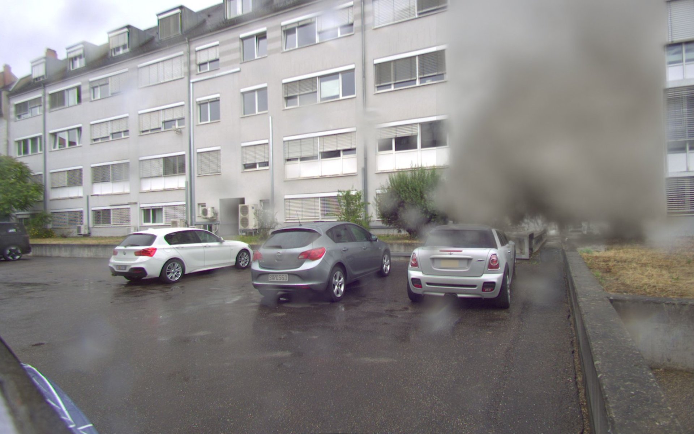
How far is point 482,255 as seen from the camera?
5.70m

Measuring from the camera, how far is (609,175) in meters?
13.5

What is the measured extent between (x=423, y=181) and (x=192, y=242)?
7.36m

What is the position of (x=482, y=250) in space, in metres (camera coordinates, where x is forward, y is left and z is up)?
(5.74, -2.24, -0.54)

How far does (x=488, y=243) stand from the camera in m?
5.75

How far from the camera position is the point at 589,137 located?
1372 cm

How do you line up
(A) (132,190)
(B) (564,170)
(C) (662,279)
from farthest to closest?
(A) (132,190), (B) (564,170), (C) (662,279)

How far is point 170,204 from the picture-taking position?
2303 cm

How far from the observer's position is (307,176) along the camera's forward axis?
19039 mm

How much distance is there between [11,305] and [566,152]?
56.7 ft

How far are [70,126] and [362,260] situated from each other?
29956mm

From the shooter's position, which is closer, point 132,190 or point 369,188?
point 369,188

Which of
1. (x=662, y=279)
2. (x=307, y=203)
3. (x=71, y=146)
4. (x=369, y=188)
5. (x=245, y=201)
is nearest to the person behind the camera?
(x=662, y=279)

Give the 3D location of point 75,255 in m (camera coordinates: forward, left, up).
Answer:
(18.07, 13.33, -1.92)

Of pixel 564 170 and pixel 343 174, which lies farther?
pixel 343 174

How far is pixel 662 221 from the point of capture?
12770mm

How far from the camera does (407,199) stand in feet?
38.2

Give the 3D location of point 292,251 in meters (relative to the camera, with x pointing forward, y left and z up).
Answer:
(6.48, 0.89, -0.63)

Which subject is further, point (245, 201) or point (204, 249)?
point (245, 201)

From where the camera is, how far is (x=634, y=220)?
43.0 feet

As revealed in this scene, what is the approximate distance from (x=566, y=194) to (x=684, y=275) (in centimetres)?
1051

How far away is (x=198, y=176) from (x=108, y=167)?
883 centimetres

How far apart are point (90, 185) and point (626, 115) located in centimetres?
3182
